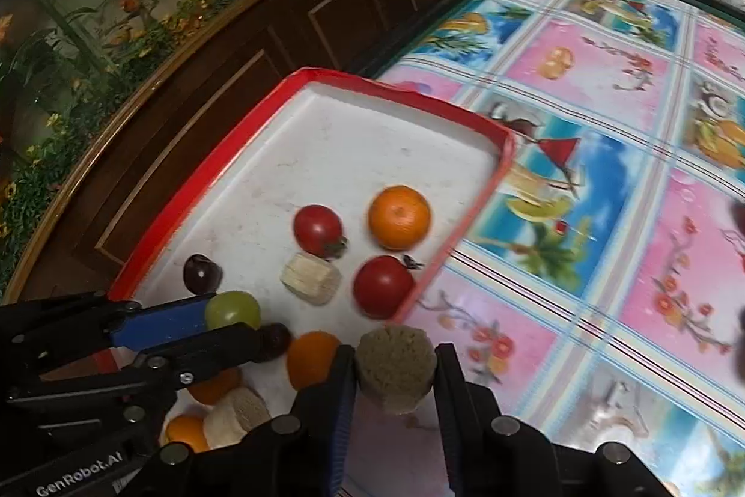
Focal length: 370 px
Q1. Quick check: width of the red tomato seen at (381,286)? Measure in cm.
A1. About 2.8cm.

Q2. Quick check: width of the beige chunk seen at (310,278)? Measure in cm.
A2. About 3.2cm.

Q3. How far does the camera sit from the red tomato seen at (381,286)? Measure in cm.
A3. About 18.5cm.

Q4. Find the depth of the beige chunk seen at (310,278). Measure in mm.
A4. About 200mm.

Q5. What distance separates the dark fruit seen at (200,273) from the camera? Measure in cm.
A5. About 22.6cm.

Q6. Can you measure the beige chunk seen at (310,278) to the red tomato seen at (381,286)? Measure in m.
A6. About 0.042m.

